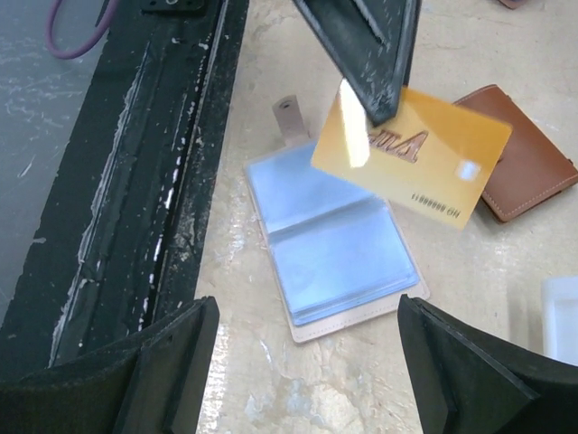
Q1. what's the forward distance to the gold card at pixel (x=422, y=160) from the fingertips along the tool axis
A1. about 7.2 cm

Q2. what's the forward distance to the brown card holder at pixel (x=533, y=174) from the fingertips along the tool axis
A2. about 14.3 cm

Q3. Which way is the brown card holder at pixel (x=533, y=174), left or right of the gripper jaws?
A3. right

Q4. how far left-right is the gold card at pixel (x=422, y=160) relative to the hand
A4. 5.6 cm right

